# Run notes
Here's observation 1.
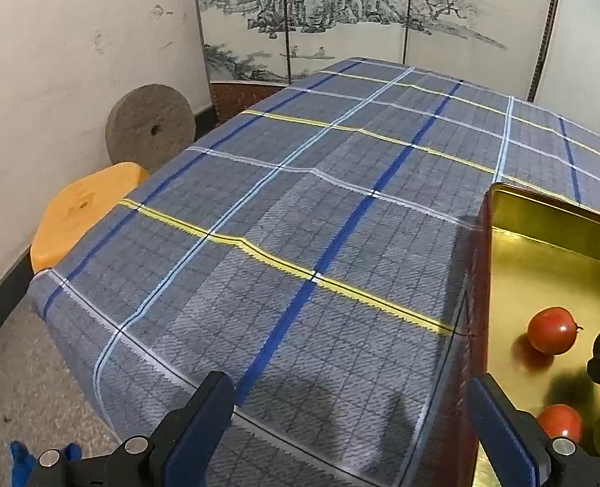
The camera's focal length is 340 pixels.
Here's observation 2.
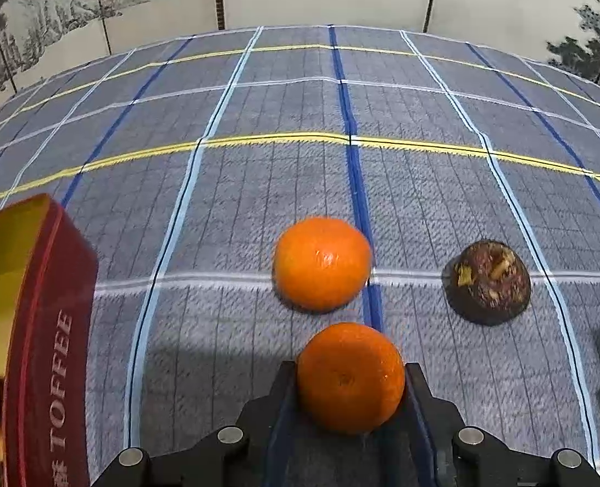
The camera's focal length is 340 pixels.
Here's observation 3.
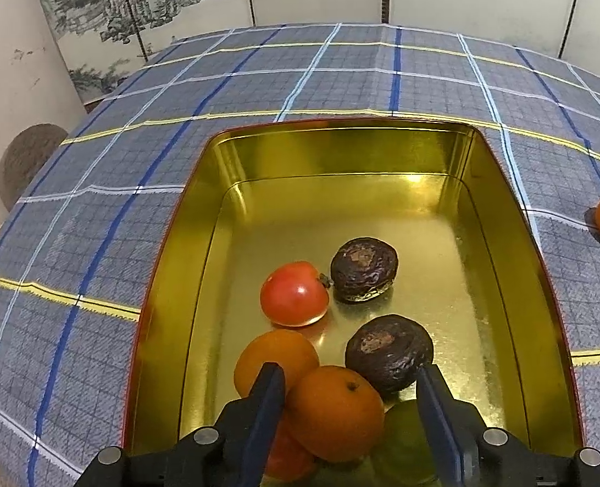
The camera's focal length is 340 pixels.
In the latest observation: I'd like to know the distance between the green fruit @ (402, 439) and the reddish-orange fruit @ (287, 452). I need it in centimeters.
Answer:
Measured in 3D, the distance from the green fruit @ (402, 439) to the reddish-orange fruit @ (287, 452) is 4.7 cm.
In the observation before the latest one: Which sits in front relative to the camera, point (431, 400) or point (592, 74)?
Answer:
Looking at point (431, 400) and point (592, 74), the camera sits closer to point (431, 400).
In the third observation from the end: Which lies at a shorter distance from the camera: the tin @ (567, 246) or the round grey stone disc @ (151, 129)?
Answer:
When the tin @ (567, 246) and the round grey stone disc @ (151, 129) are compared by distance to the camera, the closer is the tin.
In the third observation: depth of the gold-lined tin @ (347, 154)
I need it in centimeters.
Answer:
The camera sees the gold-lined tin @ (347, 154) at a depth of 22.2 cm.
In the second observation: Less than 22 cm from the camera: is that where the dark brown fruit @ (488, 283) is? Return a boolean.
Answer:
True
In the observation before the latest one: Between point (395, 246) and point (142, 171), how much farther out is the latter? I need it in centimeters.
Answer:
The additional distance from the camera to point (142, 171), beyond point (395, 246), is 5.1 cm.
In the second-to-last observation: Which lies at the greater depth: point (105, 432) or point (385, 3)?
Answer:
Of the two, point (105, 432) and point (385, 3), the farther is point (385, 3).
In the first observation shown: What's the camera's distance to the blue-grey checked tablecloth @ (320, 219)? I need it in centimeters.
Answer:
The distance from the camera to the blue-grey checked tablecloth @ (320, 219) comes out to 28.0 cm.
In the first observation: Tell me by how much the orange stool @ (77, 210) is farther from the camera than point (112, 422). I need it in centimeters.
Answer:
How much farther the orange stool @ (77, 210) is than point (112, 422) from the camera: 44.2 cm.
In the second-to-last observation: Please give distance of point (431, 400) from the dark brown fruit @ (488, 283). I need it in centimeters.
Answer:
The distance from point (431, 400) to the dark brown fruit @ (488, 283) is 6.7 cm.
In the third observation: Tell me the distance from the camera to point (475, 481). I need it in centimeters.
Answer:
Point (475, 481) sits 5.4 cm from the camera.
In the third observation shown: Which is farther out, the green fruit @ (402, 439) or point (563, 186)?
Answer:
For the green fruit @ (402, 439) versus point (563, 186), the deeper object is point (563, 186).
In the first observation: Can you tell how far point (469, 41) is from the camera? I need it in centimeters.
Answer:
The range from the camera to point (469, 41) is 79.7 cm.
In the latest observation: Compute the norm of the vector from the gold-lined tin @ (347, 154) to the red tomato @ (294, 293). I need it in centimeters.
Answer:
The Euclidean distance from the gold-lined tin @ (347, 154) to the red tomato @ (294, 293) measures 11.3 cm.
